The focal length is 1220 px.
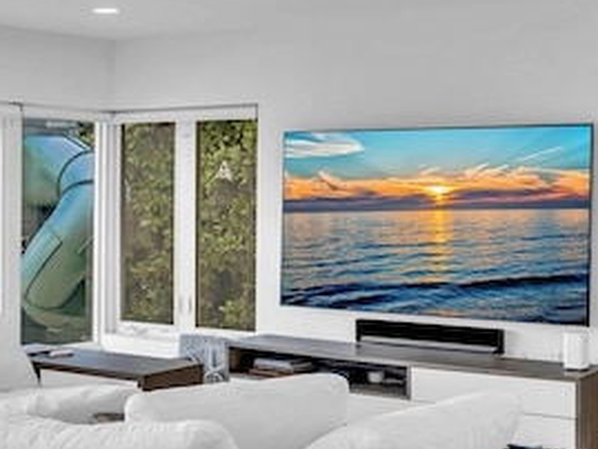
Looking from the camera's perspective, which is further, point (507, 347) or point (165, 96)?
point (165, 96)

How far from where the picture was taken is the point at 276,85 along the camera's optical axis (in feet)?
24.1

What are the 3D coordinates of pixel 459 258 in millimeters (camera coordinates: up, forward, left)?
(-185, 6697, -854)

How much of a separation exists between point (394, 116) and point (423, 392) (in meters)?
1.58

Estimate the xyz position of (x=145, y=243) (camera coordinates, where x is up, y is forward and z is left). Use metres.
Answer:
(-0.13, 8.16, 1.03)

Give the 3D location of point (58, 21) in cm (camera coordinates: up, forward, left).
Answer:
(119, 702, 140)

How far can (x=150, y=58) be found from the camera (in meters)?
7.90

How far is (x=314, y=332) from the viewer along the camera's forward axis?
7.25m

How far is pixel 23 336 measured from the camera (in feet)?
25.7

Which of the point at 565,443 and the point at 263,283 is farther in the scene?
the point at 263,283

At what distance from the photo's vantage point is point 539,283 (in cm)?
648

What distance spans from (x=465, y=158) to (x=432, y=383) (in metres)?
1.21

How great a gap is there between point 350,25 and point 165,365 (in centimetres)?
248

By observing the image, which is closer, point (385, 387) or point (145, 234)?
point (385, 387)

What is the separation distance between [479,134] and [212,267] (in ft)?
6.86

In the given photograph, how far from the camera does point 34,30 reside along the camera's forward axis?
24.3ft

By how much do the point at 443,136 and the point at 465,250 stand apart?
2.04 ft

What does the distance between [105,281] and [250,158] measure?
55.7 inches

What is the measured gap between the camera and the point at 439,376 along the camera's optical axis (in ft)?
20.9

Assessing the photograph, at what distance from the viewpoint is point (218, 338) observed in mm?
7225

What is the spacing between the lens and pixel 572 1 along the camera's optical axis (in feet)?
21.0
